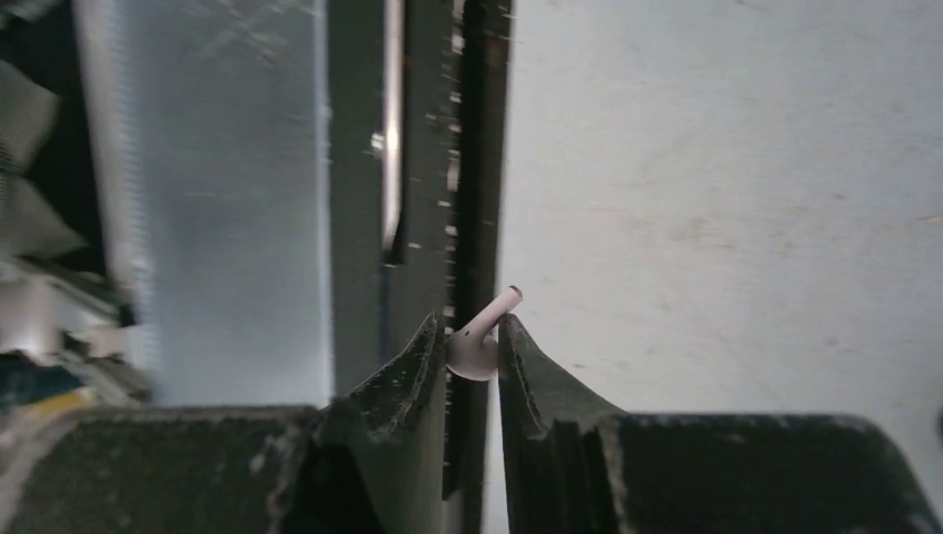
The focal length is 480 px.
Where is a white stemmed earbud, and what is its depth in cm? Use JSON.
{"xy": [473, 345], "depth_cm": 13.9}
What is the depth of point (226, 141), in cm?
43.5
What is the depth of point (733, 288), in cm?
21.9
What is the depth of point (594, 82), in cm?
24.1
